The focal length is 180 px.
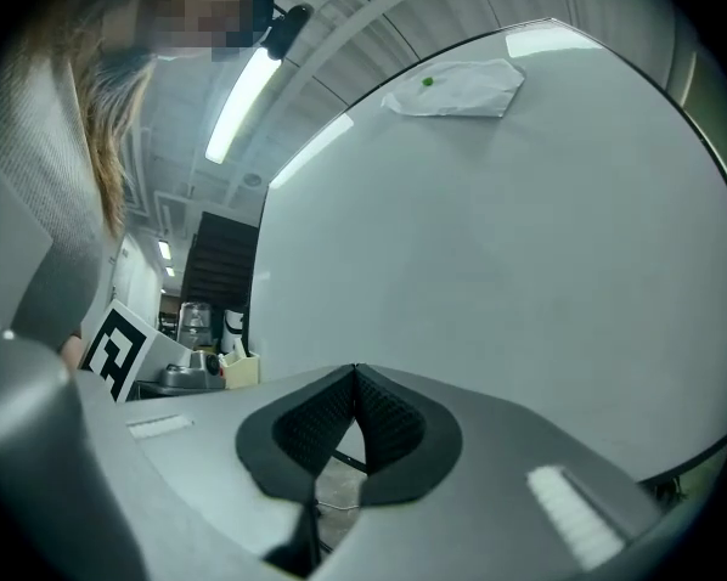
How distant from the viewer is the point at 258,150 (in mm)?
1271

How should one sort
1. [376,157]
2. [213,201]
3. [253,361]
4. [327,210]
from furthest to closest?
[213,201] > [253,361] > [327,210] > [376,157]

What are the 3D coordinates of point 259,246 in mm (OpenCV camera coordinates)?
(-373, -156, 589)

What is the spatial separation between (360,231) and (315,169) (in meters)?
0.29

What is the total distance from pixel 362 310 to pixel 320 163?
1.343 ft

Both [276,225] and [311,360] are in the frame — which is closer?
[311,360]

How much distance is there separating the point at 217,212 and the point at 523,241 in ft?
10.07

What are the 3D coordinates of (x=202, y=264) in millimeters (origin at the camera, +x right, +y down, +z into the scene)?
(-2808, -412, 2542)

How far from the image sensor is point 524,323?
14.7cm

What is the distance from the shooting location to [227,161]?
51.05 inches

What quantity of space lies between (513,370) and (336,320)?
25.1cm

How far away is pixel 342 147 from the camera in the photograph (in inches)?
14.36

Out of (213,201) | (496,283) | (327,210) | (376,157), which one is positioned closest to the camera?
(496,283)

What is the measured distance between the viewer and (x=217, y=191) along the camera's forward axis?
1.76 m

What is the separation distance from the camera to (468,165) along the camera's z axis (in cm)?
19.0

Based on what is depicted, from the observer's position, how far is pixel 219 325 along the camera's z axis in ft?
8.80

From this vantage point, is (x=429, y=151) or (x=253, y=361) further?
(x=253, y=361)

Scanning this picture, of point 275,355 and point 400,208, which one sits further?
point 275,355

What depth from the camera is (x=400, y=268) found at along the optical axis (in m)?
0.24

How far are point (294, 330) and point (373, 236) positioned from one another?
25.7 centimetres

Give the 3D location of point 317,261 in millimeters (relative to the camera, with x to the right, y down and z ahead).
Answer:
(-91, -57, 355)

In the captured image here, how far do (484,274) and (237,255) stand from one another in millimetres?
3637

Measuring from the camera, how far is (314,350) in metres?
0.33
